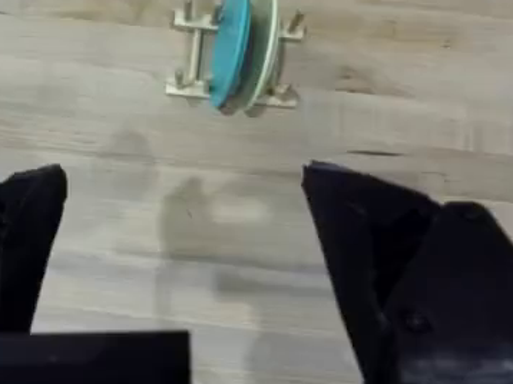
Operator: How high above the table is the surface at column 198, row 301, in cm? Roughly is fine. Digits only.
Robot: 0
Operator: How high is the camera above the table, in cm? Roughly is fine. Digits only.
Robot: 51
